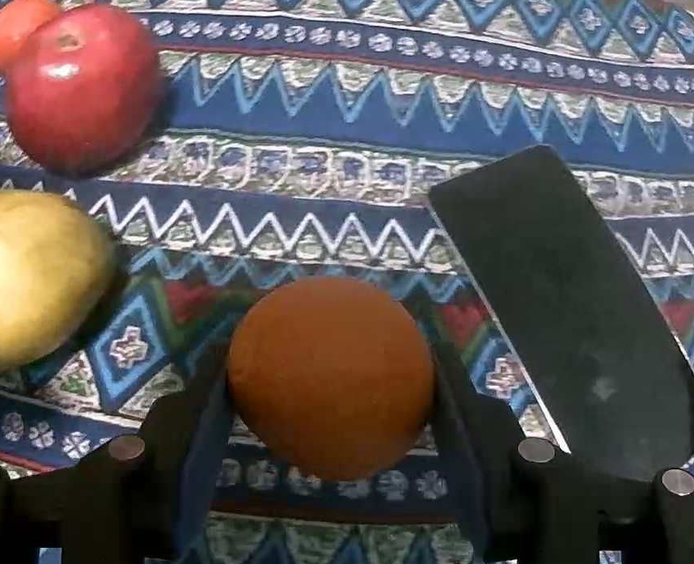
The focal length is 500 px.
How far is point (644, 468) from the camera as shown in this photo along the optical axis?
0.542 ft

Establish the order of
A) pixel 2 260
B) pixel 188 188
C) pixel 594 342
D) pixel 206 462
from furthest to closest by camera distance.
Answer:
pixel 188 188, pixel 594 342, pixel 2 260, pixel 206 462

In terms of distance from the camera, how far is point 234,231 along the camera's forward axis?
20.1 cm

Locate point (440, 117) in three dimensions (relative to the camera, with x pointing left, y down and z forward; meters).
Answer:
(-0.046, -0.078, 0.229)

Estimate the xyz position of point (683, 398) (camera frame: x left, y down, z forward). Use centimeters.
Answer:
(-14.4, 5.4, 17.5)

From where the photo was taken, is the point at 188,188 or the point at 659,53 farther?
the point at 659,53

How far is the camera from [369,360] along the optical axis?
0.10 meters

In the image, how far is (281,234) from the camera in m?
0.20

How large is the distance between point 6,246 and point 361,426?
0.12 meters

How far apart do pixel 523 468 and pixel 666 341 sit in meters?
0.16

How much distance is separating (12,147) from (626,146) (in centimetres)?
31.3

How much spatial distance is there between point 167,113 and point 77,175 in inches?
2.06

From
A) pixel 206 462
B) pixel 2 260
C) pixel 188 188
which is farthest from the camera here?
pixel 188 188

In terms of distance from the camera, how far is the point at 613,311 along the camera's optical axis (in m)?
0.19

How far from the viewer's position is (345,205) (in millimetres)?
210

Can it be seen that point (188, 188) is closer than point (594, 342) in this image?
No

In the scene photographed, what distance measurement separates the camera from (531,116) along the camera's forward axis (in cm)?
23.3

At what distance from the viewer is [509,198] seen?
0.21 meters

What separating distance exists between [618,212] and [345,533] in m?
0.18

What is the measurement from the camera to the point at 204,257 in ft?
0.64

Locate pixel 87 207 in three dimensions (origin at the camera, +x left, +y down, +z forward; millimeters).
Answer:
(113, -31, 196)

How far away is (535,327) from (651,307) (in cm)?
6.0

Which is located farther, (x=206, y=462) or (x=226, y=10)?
(x=226, y=10)
